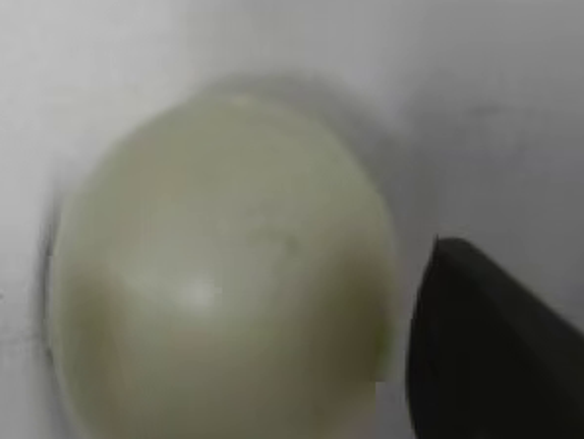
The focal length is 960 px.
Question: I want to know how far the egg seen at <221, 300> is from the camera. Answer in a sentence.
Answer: Along the camera's viewing axis, the egg seen at <221, 300> is 11.9 centimeters out.

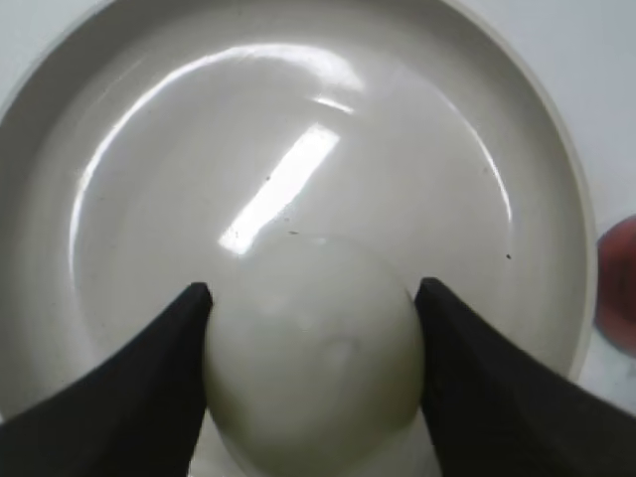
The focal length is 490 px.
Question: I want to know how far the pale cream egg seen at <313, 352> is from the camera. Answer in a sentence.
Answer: Along the camera's viewing axis, the pale cream egg seen at <313, 352> is 9.6 centimeters out.

